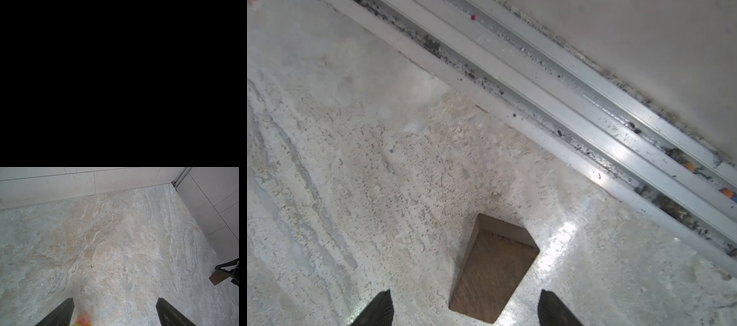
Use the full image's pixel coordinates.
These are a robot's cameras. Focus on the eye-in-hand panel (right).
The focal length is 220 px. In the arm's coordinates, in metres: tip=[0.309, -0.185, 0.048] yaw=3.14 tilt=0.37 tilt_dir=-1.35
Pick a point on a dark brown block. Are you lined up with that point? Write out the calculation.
Dark brown block: pixel (495, 266)
Spot straight below the gripper: (465, 277)
Error right in the image ≈ 0.016 m
Error up in the image ≈ 0.009 m
Image right, in the arm's axes = (cos(yaw), sin(yaw)) = (cos(3.14), sin(3.14)) = (-1.000, 0.002)
Image up, in the arm's axes = (-sin(yaw), cos(yaw)) = (-0.002, -1.000)
Move = error right × image right + error up × image up = 0.016 × (-1.000, 0.002) + 0.009 × (-0.002, -1.000) = (-0.016, -0.009) m
Target = tip + move = (0.309, -0.185) + (-0.016, -0.009) = (0.293, -0.194) m
Length of the move = √((-0.016)² + (-0.009)²) = 0.018 m
Lined up (within 0.02 m)? 0.018 < 0.02, so yes
